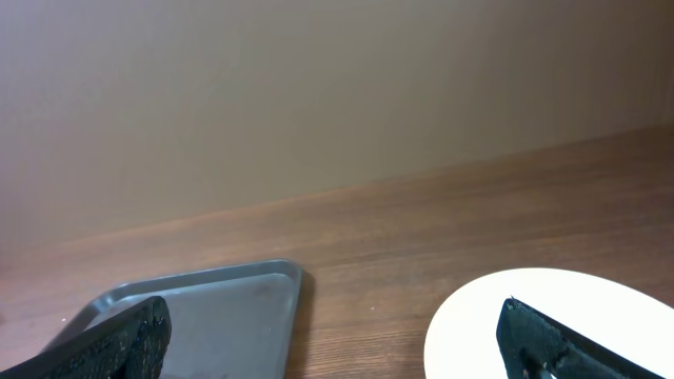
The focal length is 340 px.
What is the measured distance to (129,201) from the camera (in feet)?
2.19

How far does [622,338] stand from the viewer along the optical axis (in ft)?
0.80

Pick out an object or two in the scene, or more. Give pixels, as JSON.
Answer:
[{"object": "plate", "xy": [558, 317]}]

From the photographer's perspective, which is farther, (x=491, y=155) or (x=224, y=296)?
(x=491, y=155)

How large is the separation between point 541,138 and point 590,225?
0.25m

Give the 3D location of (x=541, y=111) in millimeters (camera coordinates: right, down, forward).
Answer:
(350, -130, 571)

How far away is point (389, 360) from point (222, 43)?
1.647 feet

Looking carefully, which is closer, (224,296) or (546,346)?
(546,346)

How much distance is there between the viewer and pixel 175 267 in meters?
0.51

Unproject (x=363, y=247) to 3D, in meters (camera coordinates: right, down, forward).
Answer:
(0.039, 0.078, 0.450)

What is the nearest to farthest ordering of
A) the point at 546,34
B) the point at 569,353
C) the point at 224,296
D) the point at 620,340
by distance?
the point at 569,353
the point at 620,340
the point at 224,296
the point at 546,34

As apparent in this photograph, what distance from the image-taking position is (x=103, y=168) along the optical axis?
638 mm

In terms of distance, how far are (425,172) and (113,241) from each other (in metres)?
0.60

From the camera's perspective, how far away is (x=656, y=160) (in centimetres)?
47.6

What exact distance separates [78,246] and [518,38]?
2.872ft

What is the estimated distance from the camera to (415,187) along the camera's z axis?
1.876 feet

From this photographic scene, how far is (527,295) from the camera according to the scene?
0.944 ft

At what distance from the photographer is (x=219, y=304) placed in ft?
1.33
